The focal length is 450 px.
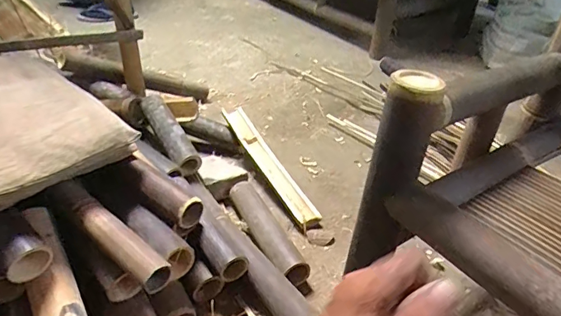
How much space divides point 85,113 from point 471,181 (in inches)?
26.41

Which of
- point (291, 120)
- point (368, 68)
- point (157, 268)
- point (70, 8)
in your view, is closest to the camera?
point (157, 268)

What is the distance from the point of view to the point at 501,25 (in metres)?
1.831

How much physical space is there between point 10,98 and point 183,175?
1.277 ft

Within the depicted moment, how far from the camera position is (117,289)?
0.725m

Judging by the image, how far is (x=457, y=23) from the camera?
229.5 cm

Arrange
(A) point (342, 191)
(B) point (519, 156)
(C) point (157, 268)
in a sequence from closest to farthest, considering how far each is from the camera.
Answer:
(C) point (157, 268), (B) point (519, 156), (A) point (342, 191)

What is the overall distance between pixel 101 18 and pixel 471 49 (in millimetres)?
1884

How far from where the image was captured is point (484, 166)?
73.9cm

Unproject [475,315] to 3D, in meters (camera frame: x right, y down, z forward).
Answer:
(0.390, 0.316, 0.900)

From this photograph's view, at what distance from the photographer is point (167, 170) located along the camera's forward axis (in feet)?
3.228

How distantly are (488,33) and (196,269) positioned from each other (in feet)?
5.468

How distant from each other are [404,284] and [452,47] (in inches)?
92.94

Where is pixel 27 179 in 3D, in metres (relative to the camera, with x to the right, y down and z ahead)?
(-0.375, 0.032, 0.666)

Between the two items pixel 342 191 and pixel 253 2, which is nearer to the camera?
pixel 342 191

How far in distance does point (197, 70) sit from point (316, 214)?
90.5cm

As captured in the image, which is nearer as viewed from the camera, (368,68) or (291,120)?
(291,120)

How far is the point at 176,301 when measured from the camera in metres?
0.833

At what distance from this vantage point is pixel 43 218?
0.734m

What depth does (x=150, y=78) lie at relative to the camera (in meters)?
1.346

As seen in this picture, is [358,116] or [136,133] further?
[358,116]

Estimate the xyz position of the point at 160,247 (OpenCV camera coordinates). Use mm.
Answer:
(-193, 144, 722)

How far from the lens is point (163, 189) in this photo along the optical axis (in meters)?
0.786
